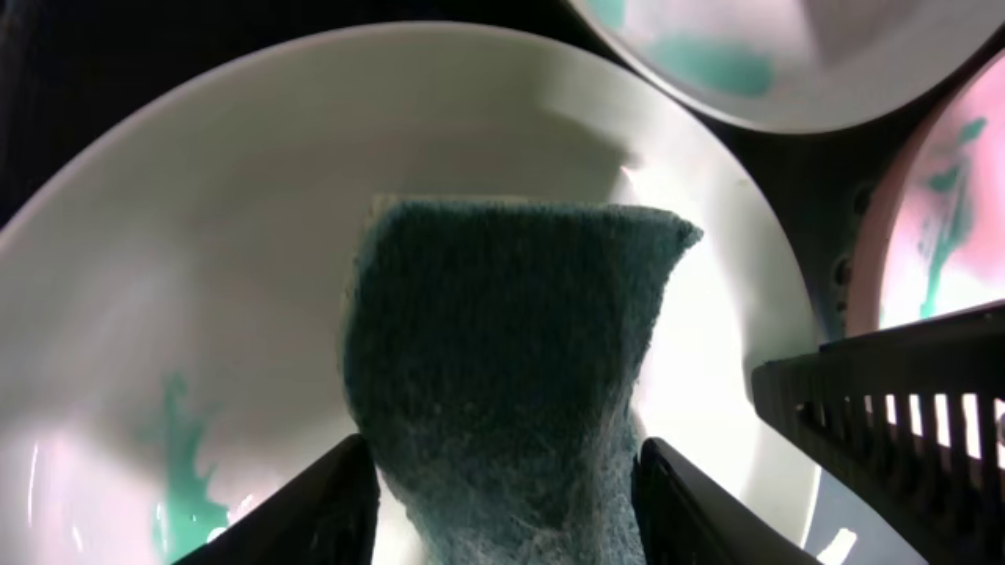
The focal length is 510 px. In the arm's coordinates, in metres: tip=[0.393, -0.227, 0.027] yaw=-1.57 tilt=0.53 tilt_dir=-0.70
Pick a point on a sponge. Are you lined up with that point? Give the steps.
Sponge: at (503, 361)
Where the gripper would land: (462, 419)
Gap right in the image ~ -0.003 m
Gap up in the image ~ 0.021 m
Image right, in the arm's axes = (cos(yaw), sin(yaw)) = (cos(-1.57), sin(-1.57)) = (0.001, -1.000)
Image up, in the arm's axes = (-sin(yaw), cos(yaw)) = (1.000, 0.001)
Move = gap right * image right + gap up * image up = -0.003 * (0.001, -1.000) + 0.021 * (1.000, 0.001) = (0.021, 0.003) m
Goal = tip + move = (0.393, -0.227) + (0.021, 0.003) = (0.414, -0.224) m
Length of the move = sqrt(0.021**2 + 0.003**2) = 0.021 m
Lined up (within 0.02 m)? 0.021 >= 0.02, so no
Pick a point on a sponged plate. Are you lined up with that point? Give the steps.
Sponged plate: at (204, 283)
Where the gripper would land: (462, 419)
Gap right in the image ~ -0.053 m
Gap up in the image ~ 0.033 m
Image right, in the arm's axes = (cos(yaw), sin(yaw)) = (cos(-1.57), sin(-1.57)) = (0.001, -1.000)
Image up, in the arm's axes = (-sin(yaw), cos(yaw)) = (1.000, 0.001)
Move = gap right * image right + gap up * image up = -0.053 * (0.001, -1.000) + 0.033 * (1.000, 0.001) = (0.033, 0.053) m
Goal = tip + move = (0.393, -0.227) + (0.033, 0.053) = (0.426, -0.174) m
Length of the move = sqrt(0.033**2 + 0.053**2) = 0.062 m
Lined up (within 0.02 m)? 0.062 >= 0.02, so no
